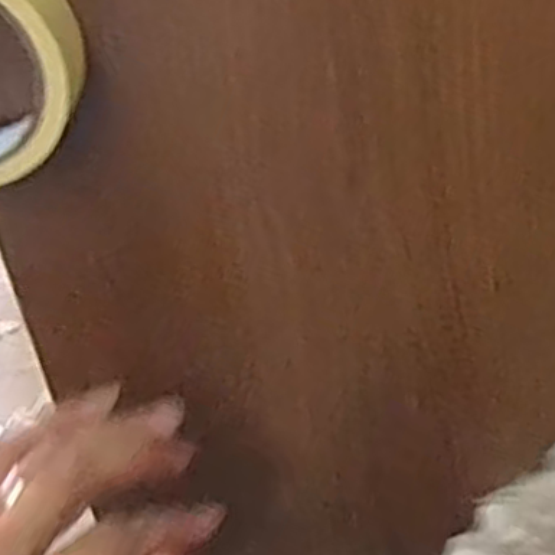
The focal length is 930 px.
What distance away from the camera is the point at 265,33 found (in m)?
0.328

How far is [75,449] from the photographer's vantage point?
369 millimetres

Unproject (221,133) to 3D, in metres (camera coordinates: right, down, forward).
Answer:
(-0.022, -0.057, 0.364)

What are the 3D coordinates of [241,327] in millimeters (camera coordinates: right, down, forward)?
(-16, 22, 437)

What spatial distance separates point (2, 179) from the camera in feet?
1.147

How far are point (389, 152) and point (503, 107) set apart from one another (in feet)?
0.156

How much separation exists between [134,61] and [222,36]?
0.037m

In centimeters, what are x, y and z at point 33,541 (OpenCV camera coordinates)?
(-9.0, 9.6, 36.2)

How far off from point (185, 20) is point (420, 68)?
8.7 cm

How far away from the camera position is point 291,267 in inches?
16.13

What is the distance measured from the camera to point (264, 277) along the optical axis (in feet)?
1.362

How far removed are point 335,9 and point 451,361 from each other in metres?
0.184

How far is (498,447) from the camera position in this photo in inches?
18.60

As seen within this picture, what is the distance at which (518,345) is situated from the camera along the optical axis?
0.424 meters

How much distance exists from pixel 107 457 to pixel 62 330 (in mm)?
95

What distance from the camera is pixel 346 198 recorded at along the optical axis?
37.8cm

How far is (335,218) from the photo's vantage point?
38.6cm
